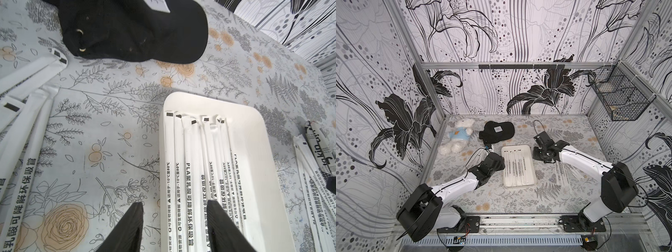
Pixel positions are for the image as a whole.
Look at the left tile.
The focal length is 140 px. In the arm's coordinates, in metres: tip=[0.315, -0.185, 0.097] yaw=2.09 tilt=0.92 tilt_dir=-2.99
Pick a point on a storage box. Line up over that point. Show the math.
Storage box: at (252, 135)
Going straight down, the gripper lands at: (142, 197)
Gap right in the image ≈ 0.186 m
Gap up in the image ≈ 0.090 m
Image right, in the arm's axes = (cos(yaw), sin(yaw)) = (cos(2.09), sin(2.09)) = (-0.496, 0.868)
Image up, in the arm's axes = (-sin(yaw), cos(yaw)) = (-0.868, -0.496)
Move = gap right × image right + gap up × image up = 0.186 × (-0.496, 0.868) + 0.090 × (-0.868, -0.496) = (-0.170, 0.117) m
Target = tip + move = (0.315, -0.185) + (-0.170, 0.117) = (0.145, -0.068) m
Length of the move = √((-0.170)² + 0.117²) = 0.206 m
Lined up already (within 0.02 m)? 0.206 ≥ 0.02, so no
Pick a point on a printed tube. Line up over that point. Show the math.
Printed tube: at (320, 148)
Going straight down, the gripper lands at: (142, 197)
Gap right in the image ≈ 0.410 m
Gap up in the image ≈ 0.086 m
Image right, in the arm's axes = (cos(yaw), sin(yaw)) = (cos(2.09), sin(2.09)) = (-0.496, 0.868)
Image up, in the arm's axes = (-sin(yaw), cos(yaw)) = (-0.868, -0.496)
Move = gap right × image right + gap up × image up = 0.410 × (-0.496, 0.868) + 0.086 × (-0.868, -0.496) = (-0.278, 0.313) m
Target = tip + move = (0.315, -0.185) + (-0.278, 0.313) = (0.037, 0.128) m
Length of the move = √((-0.278)² + 0.313²) = 0.419 m
Lined up already (within 0.02 m)? 0.419 ≥ 0.02, so no
